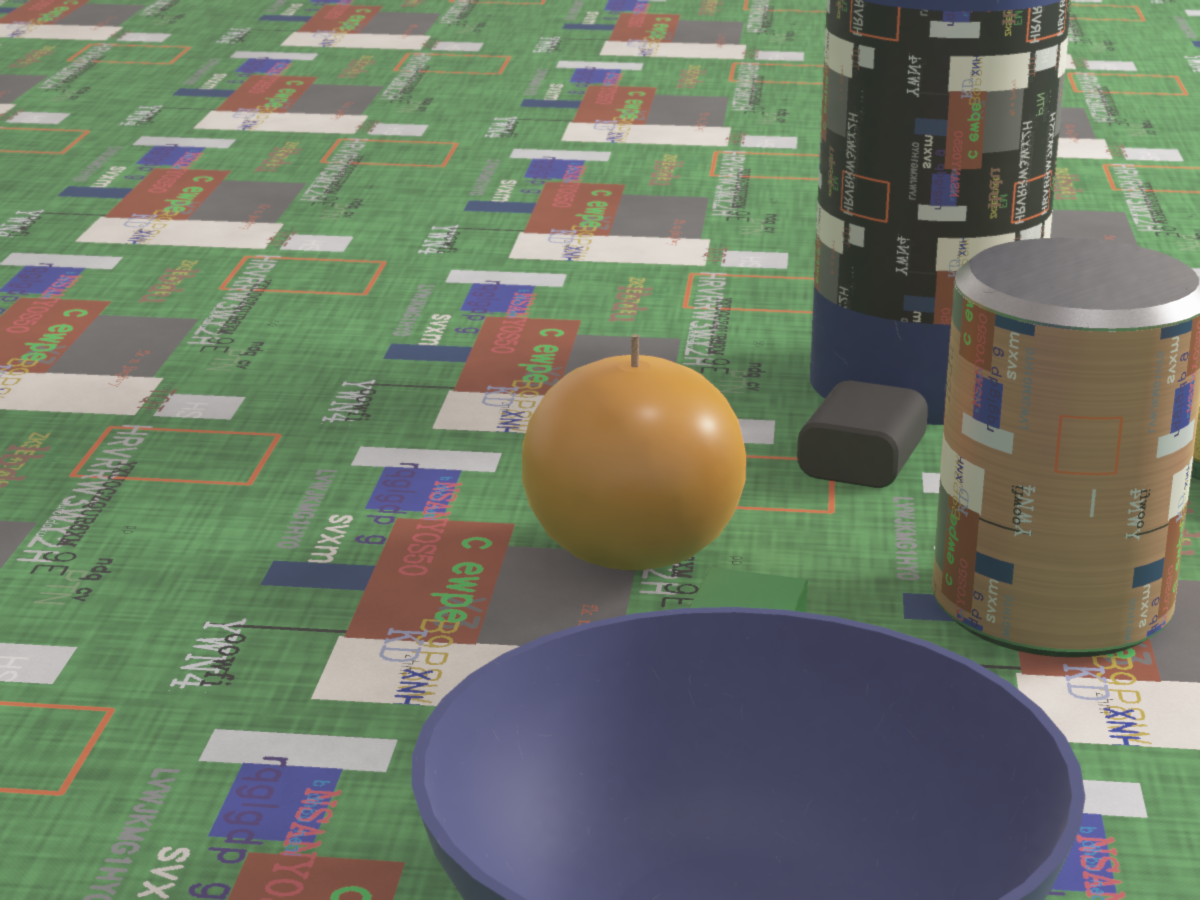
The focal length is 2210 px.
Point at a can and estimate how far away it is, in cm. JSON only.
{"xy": [1067, 444], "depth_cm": 63.0}
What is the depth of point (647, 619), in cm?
57.4
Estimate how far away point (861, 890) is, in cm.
54.1
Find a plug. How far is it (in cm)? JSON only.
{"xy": [862, 434], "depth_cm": 76.6}
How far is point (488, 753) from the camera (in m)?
0.544
